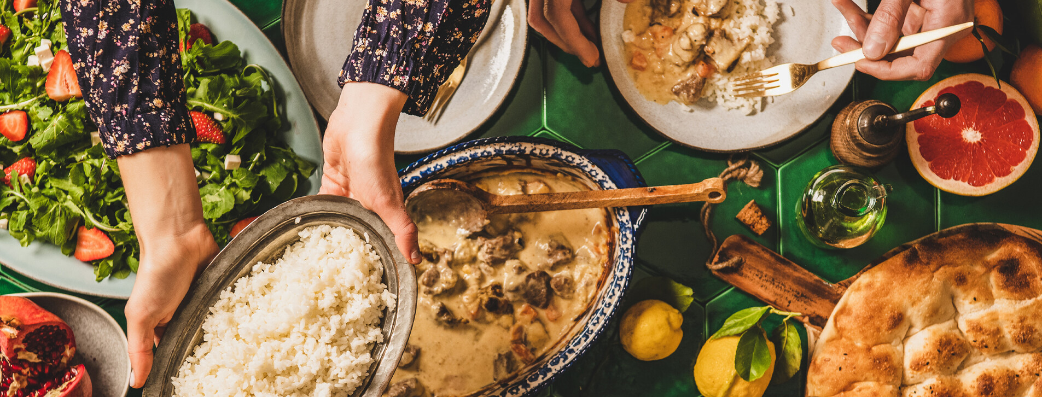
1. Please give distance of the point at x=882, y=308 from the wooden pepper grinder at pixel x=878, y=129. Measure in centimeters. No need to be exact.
approximately 16 centimeters
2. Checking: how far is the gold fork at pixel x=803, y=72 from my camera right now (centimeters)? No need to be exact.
approximately 54 centimeters
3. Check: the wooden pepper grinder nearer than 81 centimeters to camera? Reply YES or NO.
YES
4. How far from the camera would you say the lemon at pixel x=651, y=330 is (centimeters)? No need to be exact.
approximately 53 centimeters
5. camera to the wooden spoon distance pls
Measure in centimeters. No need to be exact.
approximately 51 centimeters
